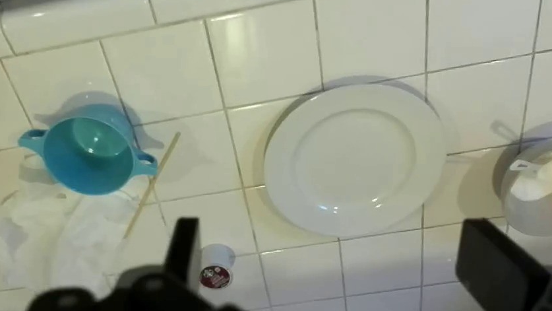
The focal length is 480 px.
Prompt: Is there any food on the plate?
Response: No, there is none.

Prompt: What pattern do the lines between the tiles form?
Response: The darker lines between the tiles form a grid.

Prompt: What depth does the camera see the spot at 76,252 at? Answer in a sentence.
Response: The camera is 64.3 cm from the spot at 76,252.

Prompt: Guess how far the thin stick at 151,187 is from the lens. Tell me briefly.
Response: 60.1 cm.

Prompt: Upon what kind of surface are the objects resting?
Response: A white tiled surface

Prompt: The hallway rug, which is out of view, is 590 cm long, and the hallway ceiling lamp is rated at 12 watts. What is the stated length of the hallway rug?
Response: The hallway rug is stated to be 590 cm long.

